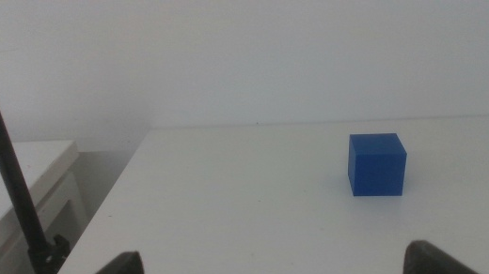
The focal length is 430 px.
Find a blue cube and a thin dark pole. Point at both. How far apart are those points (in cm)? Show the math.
Blue cube: pixel (376, 164), depth ~ 44.3 cm
Thin dark pole: pixel (6, 154), depth ~ 41.8 cm
Gap across the image ~ 36.9 cm
Depth gap = 44.3 - 41.8 = 2.5 cm
Straight-line distance = sqrt(gap across the image**2 + depth gap**2) = sqrt(36.9**2 + 2.5**2) = 37.0 cm
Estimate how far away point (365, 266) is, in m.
0.36
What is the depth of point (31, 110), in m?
0.65
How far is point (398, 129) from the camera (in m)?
0.61
